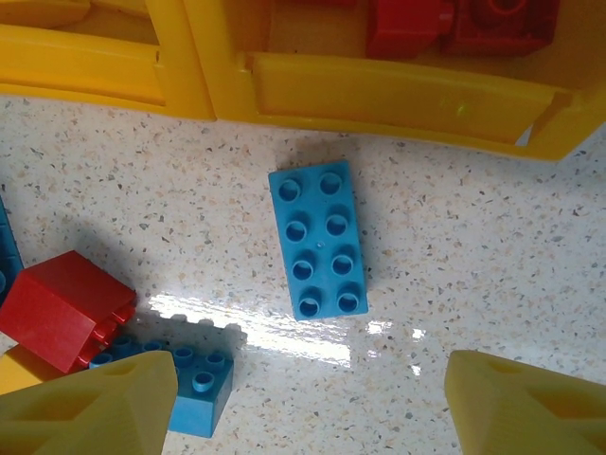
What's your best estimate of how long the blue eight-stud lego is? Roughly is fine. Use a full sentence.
The longest side of the blue eight-stud lego is approximately 63 mm.

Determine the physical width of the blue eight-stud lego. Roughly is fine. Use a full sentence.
For the blue eight-stud lego, the width is 31 mm.

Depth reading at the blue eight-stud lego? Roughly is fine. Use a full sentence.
The range from the camera to the blue eight-stud lego is 149 mm.

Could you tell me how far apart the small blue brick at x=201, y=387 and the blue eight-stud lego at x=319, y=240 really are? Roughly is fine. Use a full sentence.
Taking depth into account, the small blue brick and the blue eight-stud lego are 82 mm apart.

